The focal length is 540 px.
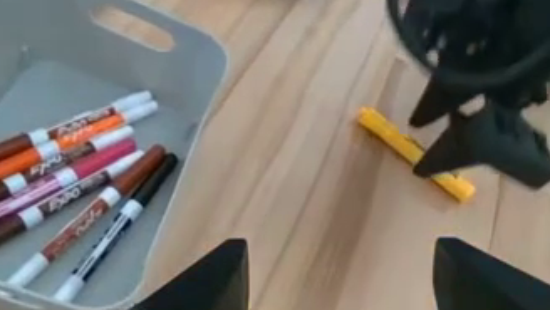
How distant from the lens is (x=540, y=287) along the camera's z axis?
0.079 meters

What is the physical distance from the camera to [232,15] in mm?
496

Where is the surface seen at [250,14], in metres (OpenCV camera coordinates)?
(-0.022, -0.130, 0.506)

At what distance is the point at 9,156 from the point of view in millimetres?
339

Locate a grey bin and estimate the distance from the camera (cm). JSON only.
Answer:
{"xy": [7, 168], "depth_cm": 33.3}

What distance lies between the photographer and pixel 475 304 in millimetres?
85

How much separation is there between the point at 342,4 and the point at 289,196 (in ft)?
0.816

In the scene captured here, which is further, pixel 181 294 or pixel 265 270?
pixel 265 270

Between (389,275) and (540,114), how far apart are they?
0.302 metres

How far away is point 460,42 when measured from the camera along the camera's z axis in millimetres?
324

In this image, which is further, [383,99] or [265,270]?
[383,99]

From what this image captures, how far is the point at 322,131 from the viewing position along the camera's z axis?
45.9cm

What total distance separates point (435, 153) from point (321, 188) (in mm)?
93

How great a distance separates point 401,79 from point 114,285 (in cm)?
33.8

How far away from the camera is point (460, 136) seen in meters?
0.329

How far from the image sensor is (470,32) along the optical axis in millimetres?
318

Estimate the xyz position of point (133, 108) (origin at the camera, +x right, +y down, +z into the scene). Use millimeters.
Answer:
(-100, -33, 390)

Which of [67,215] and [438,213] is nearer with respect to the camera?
[67,215]
